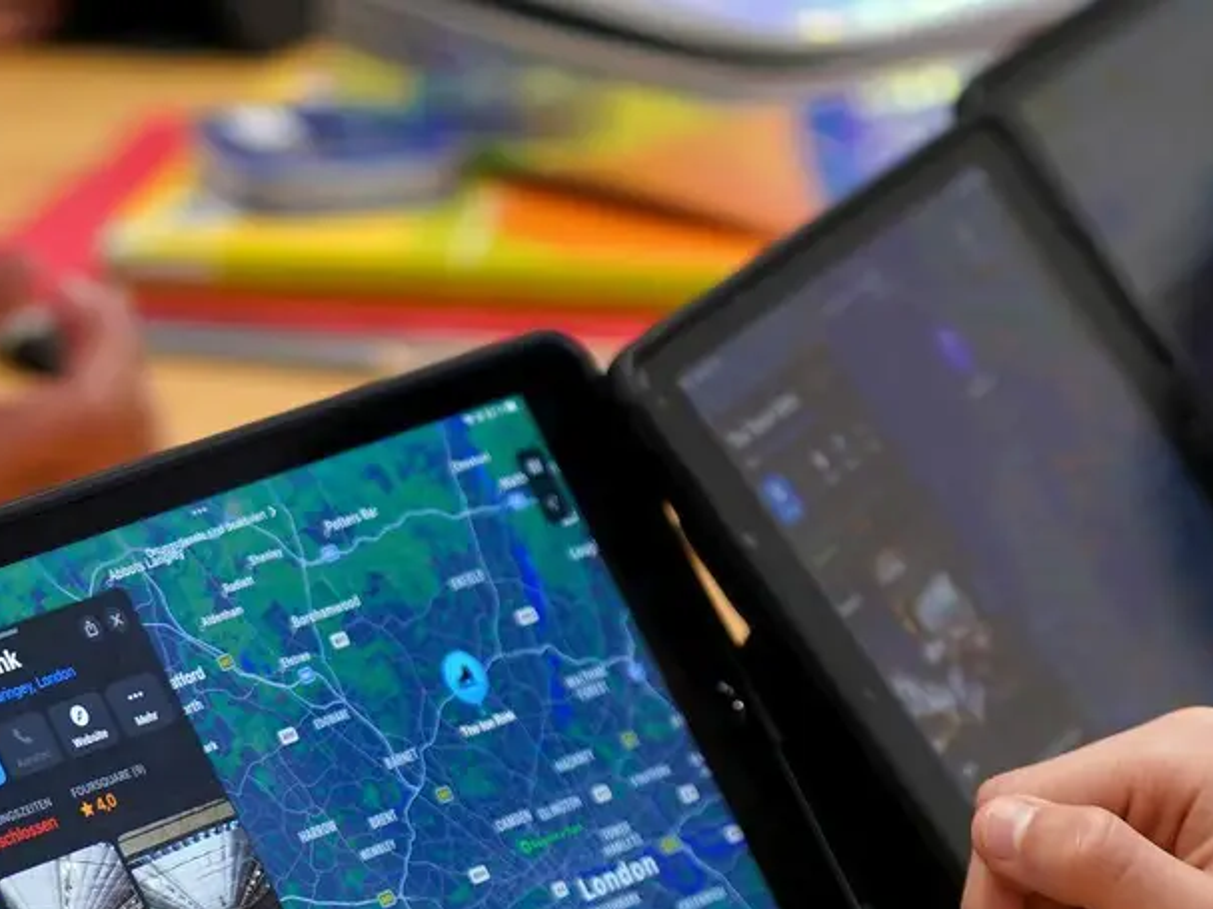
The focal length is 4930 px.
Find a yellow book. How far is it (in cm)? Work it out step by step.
Pixel: (428, 244)
Edge pixels: (100, 238), (748, 256)
Apparent size = sqrt((748 - 100)^2 + (256 - 238)^2) = 648 px
Actual size: about 22.7 cm
Distance = focal length * actual size / apparent size = 4930 * 22.7 / 648 = 172.7 cm
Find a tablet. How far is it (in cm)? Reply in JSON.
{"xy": [332, 858], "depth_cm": 105.8}
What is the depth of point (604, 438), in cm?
114.1
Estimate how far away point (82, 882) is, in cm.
102.0
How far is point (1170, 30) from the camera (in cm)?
143.9
